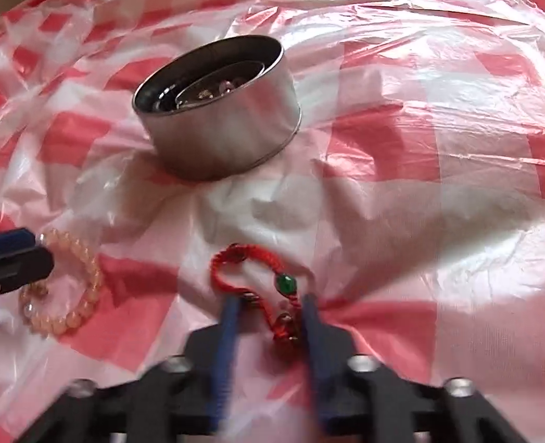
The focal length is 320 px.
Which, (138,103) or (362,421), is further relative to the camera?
(138,103)

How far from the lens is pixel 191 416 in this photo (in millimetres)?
65

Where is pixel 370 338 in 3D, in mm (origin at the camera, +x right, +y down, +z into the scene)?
(36, 43, 109)

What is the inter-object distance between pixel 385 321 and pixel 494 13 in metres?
0.386

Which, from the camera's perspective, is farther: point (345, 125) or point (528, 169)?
point (345, 125)

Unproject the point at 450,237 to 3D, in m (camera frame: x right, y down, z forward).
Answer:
(0.074, 0.006, 0.120)

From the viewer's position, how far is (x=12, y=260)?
0.380 feet

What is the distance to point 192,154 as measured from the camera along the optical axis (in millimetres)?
168

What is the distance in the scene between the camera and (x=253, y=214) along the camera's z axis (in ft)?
0.488

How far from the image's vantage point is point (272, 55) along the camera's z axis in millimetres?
183

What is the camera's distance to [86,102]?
0.235 meters

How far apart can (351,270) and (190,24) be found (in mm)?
326

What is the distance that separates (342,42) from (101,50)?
0.324m

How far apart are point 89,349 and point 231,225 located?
3.53 inches

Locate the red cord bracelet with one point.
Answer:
(263, 289)

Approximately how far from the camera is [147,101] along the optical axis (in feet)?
0.610

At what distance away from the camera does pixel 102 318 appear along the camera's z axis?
132 mm

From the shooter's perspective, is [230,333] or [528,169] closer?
[230,333]
